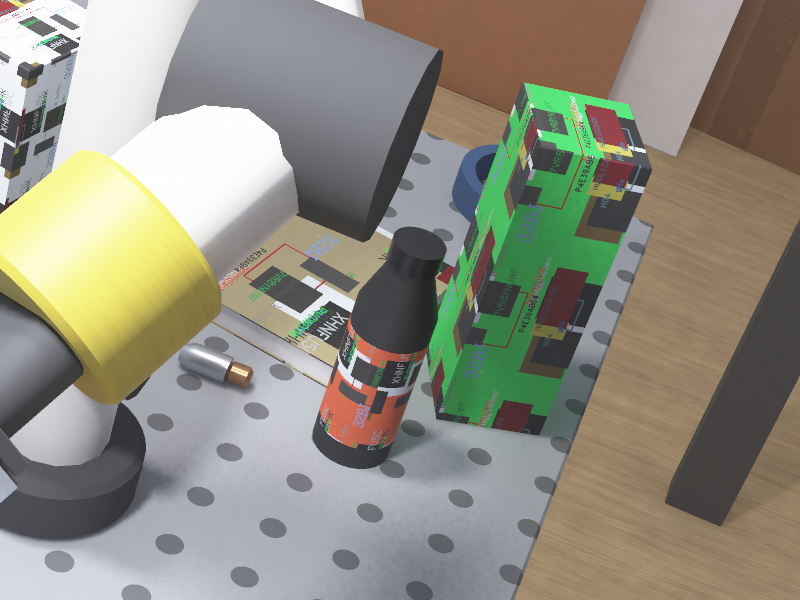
How far from the camera would you say the bottle at (x=381, y=353) is?
[1] 199.3cm
[2] 99.2cm
2

Along the viewing direction, how far away is the point at (x=516, y=381)?
[1] 58.6cm
[2] 108.4cm
2

How far is the point at (x=165, y=563) from where the picture was taken?
[1] 183.3cm
[2] 357.7cm
[3] 93.9cm
3

Find the distance between the box at (x=535, y=258) and the plug at (x=215, y=365).
[1] 19.6cm
[2] 2.6cm
[3] 5.1cm
[4] 10.0cm
1

From this vantage point, how far off is the plug at (x=215, y=365)?
[1] 649.9cm
[2] 354.9cm
[3] 193.8cm
[4] 105.9cm
4

I'd like to know which is nearer the camera: the point at (x=595, y=403) or the box at (x=535, y=258).
[1] the box at (x=535, y=258)
[2] the point at (x=595, y=403)
1

